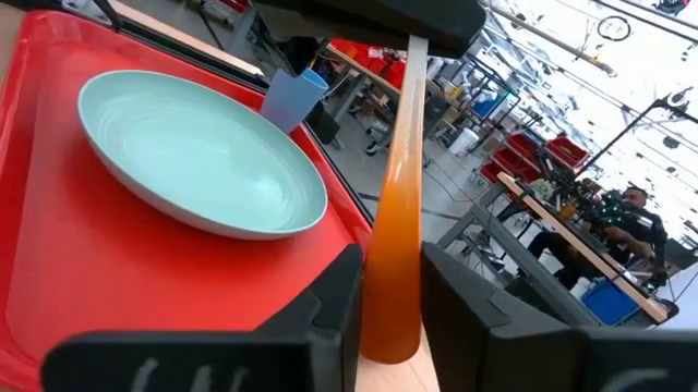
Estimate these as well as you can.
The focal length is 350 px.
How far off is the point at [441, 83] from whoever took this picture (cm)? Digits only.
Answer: 359.2
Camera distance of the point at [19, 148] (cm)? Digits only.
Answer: 23.3
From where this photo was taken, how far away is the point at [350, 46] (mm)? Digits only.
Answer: 2559
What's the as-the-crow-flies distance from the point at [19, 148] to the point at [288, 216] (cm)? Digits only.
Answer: 21.5
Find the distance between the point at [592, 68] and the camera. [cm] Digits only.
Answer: 386.3
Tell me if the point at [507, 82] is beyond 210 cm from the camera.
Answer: yes
